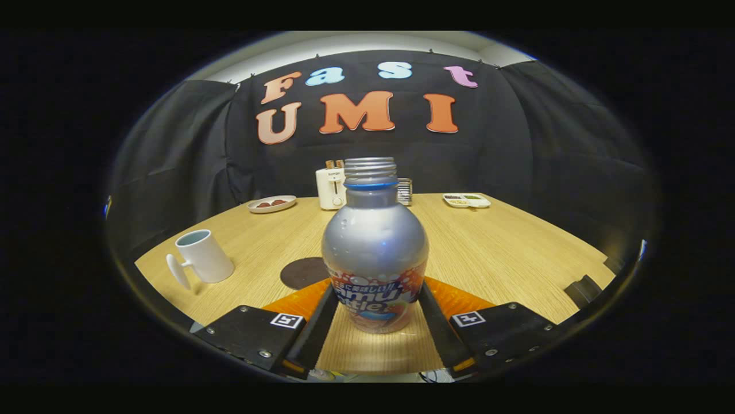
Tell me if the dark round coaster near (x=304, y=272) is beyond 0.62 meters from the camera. No
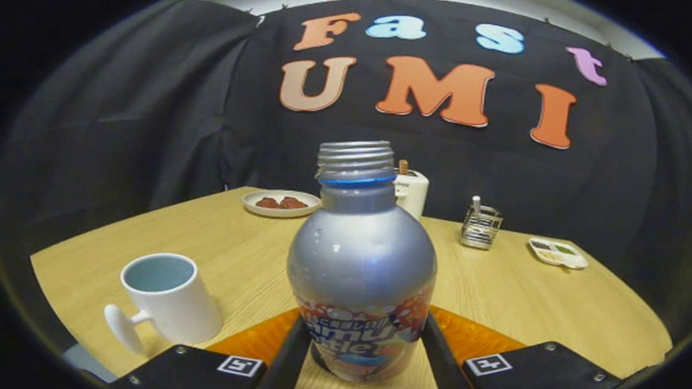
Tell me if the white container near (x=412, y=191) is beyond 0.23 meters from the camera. Yes
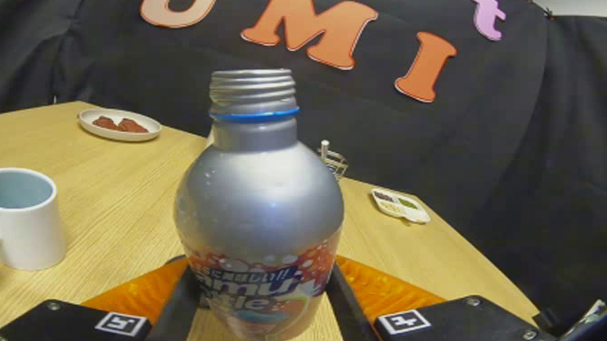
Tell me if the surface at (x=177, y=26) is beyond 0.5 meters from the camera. Yes
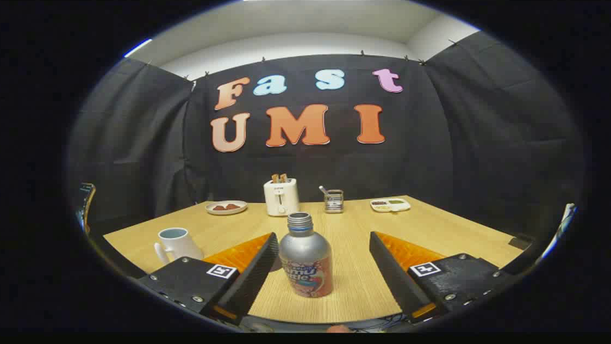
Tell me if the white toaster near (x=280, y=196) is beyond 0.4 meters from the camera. Yes
